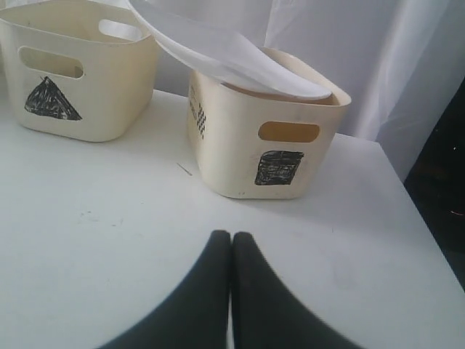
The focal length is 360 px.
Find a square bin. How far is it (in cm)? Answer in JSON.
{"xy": [264, 138], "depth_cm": 40.5}
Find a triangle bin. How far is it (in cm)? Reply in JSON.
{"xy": [76, 68], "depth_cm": 46.1}
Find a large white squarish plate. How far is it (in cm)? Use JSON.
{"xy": [217, 48], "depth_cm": 52.7}
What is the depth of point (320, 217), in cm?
46.0
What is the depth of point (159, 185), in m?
0.452
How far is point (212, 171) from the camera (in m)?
0.441
